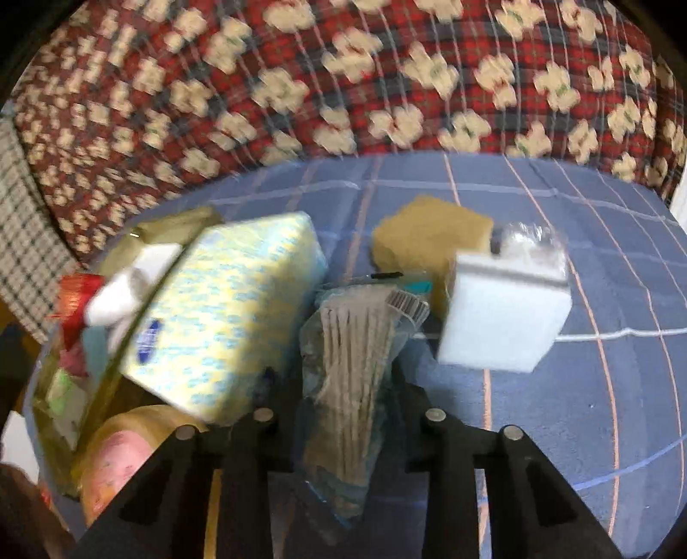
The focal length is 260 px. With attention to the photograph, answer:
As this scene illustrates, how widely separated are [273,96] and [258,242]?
280 mm

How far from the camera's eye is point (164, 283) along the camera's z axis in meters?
0.151

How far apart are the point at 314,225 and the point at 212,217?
0.319ft

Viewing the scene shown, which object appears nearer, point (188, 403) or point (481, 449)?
point (481, 449)

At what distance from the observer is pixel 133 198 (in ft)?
1.546

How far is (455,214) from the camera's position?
0.155 metres

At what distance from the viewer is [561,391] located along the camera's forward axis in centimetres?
10.4

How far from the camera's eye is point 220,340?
0.348 feet

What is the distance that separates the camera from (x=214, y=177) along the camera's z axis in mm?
401

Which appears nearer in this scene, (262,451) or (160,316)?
(262,451)

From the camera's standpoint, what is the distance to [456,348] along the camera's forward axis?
0.395 feet

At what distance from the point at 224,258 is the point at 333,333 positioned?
0.083 m

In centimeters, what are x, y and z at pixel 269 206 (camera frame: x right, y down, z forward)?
(-9.3, -10.9, 29.6)

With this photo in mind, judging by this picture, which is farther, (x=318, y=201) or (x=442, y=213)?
(x=318, y=201)

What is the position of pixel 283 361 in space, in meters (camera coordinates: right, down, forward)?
(-0.035, 0.035, 0.138)

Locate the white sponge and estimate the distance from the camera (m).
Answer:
(503, 314), 0.101 m

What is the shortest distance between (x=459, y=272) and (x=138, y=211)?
746mm

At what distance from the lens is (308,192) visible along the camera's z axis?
294mm
